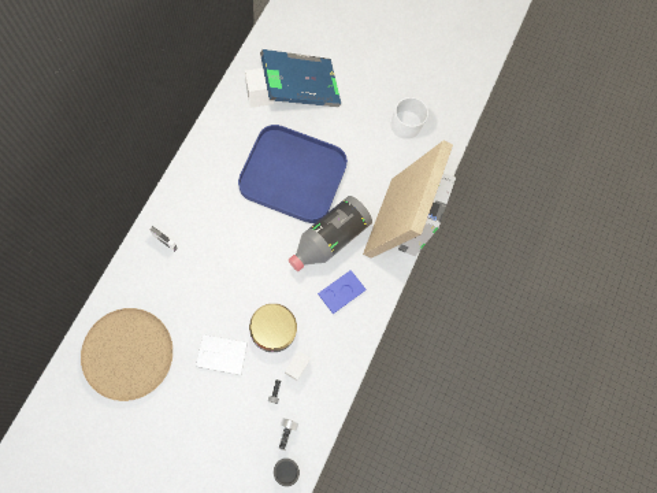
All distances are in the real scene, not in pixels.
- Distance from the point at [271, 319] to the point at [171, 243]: 23 cm
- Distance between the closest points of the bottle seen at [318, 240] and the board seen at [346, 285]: 4 cm
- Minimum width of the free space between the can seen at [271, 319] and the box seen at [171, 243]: 19 cm
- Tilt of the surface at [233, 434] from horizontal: 0°
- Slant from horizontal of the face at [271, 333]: 0°
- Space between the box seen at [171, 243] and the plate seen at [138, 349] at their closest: 12 cm
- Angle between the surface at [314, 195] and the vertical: 90°
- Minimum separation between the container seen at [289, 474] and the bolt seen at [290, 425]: 1 cm
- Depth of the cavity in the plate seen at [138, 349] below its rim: 1 cm
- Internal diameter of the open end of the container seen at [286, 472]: 4 cm
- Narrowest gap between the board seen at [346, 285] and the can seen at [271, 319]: 6 cm
